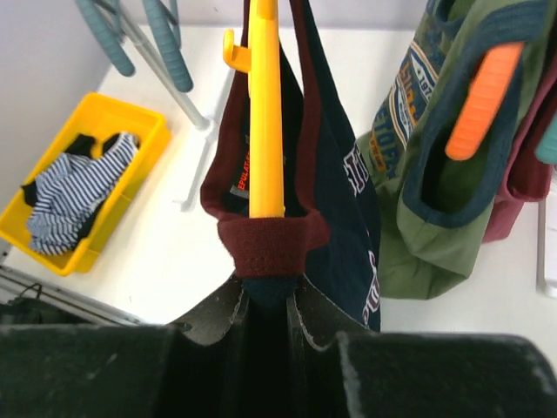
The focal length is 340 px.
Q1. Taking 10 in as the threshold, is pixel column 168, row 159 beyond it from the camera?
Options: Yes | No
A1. Yes

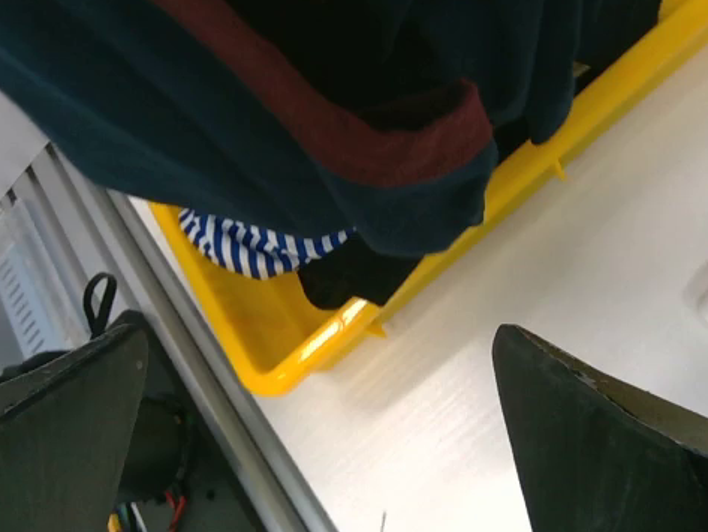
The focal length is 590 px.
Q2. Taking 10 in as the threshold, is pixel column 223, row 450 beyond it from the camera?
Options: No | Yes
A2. Yes

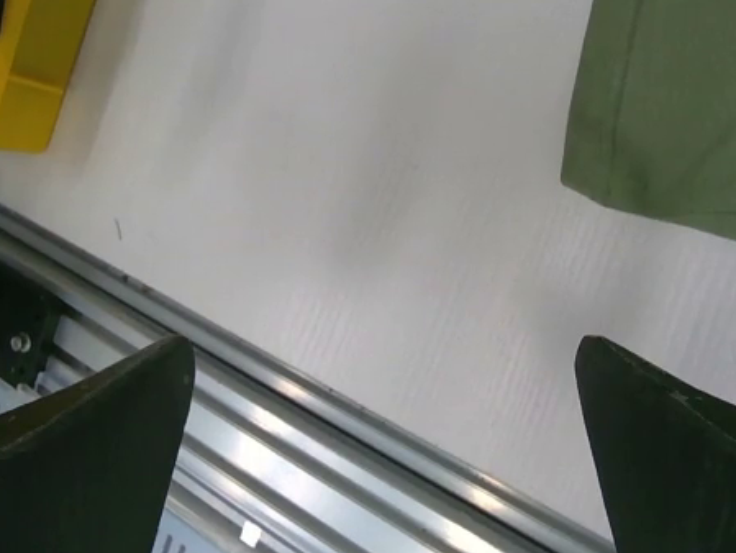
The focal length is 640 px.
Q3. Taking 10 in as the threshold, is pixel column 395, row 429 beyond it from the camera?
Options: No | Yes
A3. Yes

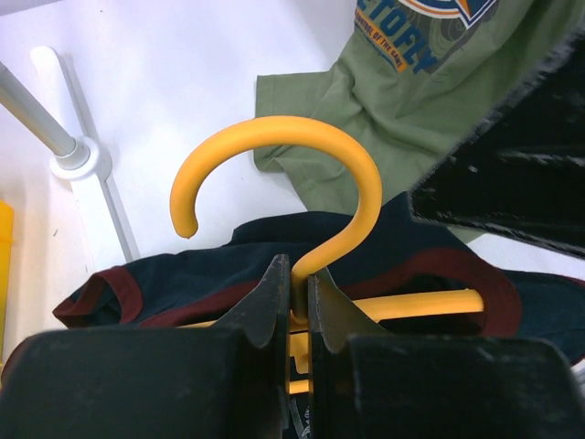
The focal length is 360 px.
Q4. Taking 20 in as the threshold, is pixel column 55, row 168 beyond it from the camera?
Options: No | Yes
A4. No

